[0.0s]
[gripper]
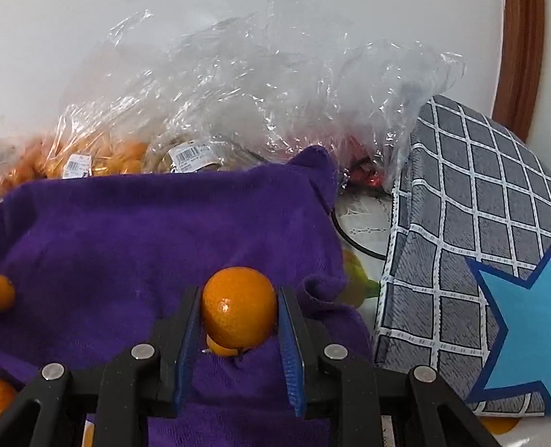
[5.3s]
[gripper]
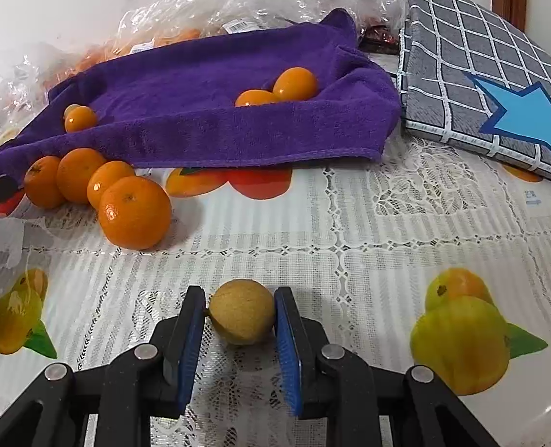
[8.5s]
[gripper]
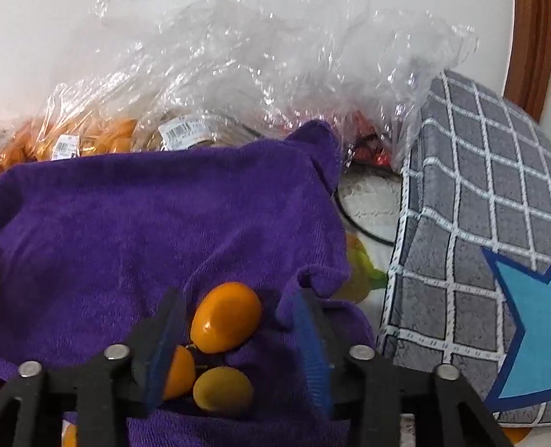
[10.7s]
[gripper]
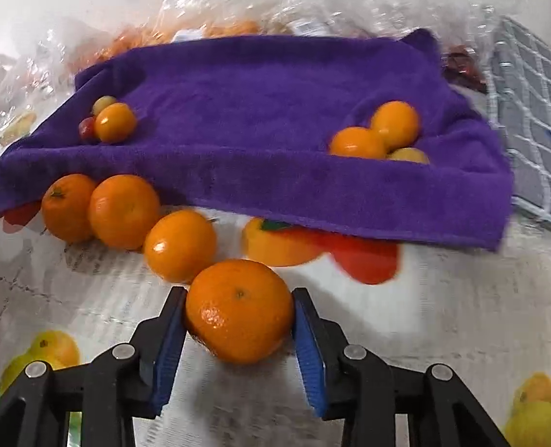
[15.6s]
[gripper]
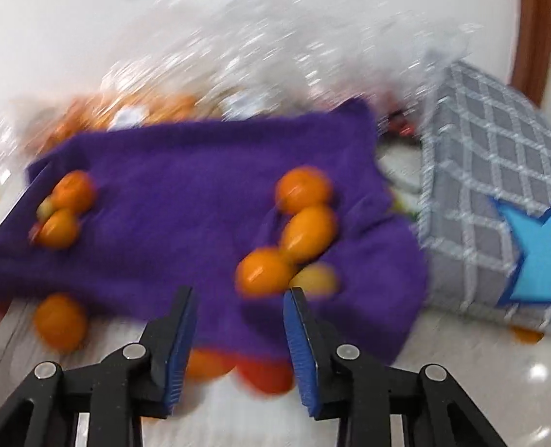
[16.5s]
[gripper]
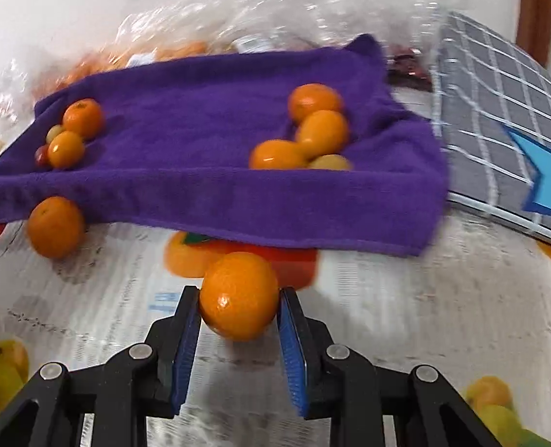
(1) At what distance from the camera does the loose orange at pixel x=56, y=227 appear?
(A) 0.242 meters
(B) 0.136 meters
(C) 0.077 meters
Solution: B
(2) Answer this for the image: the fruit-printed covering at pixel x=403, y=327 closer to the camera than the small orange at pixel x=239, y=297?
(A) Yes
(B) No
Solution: B
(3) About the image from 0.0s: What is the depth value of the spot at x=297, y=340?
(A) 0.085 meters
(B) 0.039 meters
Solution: A
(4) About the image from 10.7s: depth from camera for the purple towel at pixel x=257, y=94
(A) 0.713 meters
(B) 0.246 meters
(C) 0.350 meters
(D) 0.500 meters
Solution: B
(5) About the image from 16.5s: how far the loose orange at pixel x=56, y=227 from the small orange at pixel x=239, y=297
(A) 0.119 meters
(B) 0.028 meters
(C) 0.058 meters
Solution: A
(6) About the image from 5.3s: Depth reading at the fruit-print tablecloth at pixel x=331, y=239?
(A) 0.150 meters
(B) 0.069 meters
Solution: A
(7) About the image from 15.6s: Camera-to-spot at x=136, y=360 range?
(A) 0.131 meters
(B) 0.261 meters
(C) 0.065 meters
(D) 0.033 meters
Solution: C
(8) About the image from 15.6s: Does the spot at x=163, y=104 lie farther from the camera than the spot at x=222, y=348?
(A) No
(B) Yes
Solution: B
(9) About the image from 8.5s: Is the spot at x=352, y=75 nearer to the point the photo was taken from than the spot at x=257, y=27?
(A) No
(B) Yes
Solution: B
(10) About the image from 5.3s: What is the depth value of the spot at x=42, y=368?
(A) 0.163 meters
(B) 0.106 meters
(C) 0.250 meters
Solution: B
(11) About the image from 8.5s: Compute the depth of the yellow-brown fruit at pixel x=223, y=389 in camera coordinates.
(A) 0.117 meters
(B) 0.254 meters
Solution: A
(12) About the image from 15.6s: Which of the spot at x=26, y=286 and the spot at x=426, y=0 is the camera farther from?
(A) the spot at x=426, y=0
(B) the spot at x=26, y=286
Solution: A
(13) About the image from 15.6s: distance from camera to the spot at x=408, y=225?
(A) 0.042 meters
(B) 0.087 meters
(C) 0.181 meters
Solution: C
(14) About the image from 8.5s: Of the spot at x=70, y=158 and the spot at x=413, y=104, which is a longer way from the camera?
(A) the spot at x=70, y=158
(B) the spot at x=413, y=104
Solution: A
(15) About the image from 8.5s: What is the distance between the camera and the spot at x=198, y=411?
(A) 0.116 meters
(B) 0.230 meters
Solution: A
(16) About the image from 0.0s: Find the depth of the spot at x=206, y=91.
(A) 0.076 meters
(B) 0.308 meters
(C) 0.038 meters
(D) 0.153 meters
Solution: B
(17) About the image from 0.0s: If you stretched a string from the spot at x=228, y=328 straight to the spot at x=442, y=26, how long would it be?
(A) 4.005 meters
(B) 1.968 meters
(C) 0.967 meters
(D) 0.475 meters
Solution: D
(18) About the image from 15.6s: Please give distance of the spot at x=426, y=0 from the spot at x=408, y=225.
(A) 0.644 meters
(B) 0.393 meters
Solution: B
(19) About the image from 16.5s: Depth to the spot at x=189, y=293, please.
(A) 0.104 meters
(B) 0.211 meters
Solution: A
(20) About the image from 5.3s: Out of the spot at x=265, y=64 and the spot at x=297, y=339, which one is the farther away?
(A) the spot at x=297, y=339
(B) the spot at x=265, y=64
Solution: B
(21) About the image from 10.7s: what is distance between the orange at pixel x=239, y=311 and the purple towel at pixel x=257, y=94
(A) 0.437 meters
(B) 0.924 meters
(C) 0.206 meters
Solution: C
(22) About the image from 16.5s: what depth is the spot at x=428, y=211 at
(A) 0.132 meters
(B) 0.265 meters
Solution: A
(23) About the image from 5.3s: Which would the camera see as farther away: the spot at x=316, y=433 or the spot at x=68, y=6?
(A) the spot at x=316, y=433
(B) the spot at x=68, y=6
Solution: B
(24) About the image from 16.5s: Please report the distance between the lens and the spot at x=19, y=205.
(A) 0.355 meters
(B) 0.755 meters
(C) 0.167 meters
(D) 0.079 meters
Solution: C
